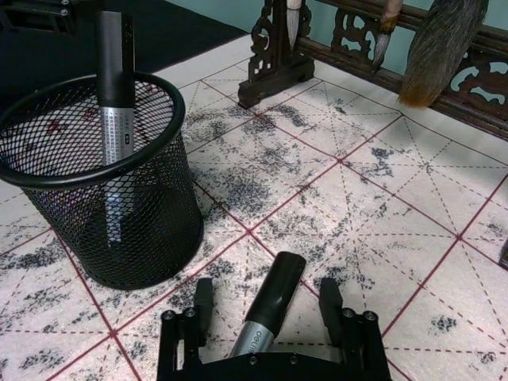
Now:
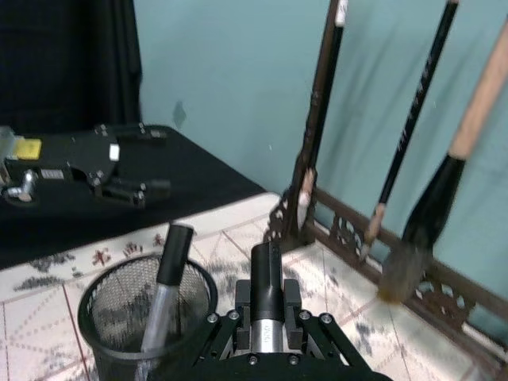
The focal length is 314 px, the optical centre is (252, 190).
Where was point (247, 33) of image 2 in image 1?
out of view
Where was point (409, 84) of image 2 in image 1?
out of view
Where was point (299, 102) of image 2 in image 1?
out of view
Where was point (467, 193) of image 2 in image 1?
out of view
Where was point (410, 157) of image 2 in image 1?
out of view
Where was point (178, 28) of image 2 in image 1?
out of view
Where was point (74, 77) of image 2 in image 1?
out of view
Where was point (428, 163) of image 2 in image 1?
out of view
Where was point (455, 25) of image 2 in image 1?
out of view
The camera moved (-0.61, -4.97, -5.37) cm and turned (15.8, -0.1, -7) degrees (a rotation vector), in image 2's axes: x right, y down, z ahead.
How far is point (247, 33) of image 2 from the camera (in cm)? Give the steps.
In image 1: out of view, so can't triangulate
Depth ≈ 51.0 cm
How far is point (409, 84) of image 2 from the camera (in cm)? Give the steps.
In image 1: out of view, so can't triangulate
Depth ≈ 33.9 cm
